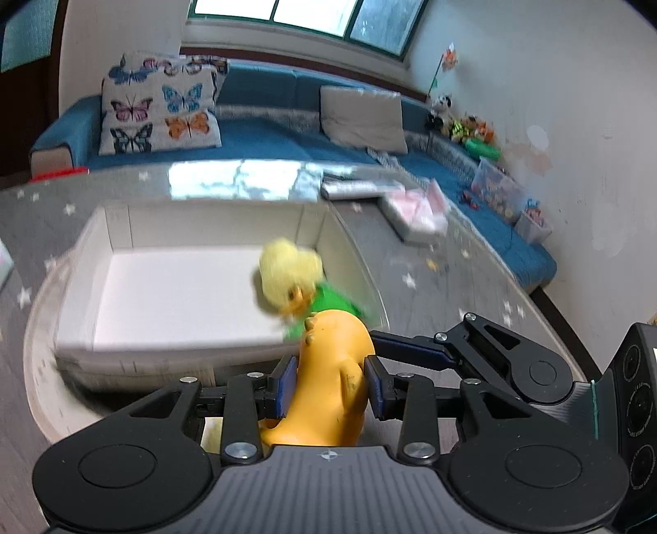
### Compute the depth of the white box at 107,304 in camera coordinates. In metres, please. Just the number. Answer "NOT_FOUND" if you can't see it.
0.256

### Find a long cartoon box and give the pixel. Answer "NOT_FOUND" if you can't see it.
NOT_FOUND

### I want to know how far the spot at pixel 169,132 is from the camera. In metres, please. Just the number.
1.135

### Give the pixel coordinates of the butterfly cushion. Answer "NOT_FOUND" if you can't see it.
158,111

